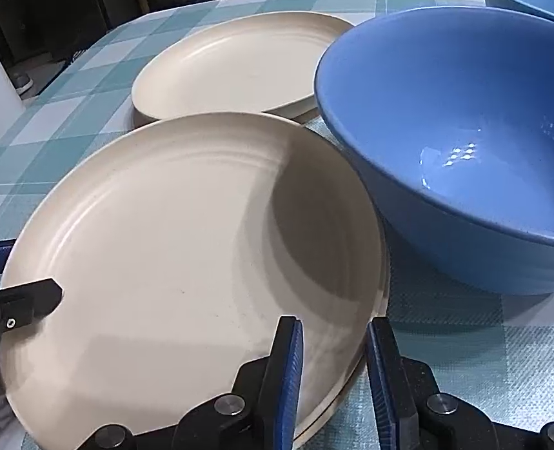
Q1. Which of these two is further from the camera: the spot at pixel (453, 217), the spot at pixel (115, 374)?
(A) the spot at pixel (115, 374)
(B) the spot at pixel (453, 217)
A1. A

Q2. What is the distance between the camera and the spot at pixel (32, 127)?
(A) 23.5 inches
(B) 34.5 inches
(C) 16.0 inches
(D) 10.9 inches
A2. C

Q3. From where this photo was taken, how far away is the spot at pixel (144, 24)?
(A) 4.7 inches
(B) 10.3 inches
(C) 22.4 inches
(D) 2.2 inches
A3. C

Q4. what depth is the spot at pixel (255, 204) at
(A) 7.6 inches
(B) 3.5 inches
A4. A

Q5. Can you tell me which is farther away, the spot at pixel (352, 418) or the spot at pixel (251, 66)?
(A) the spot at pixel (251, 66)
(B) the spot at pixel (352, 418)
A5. A

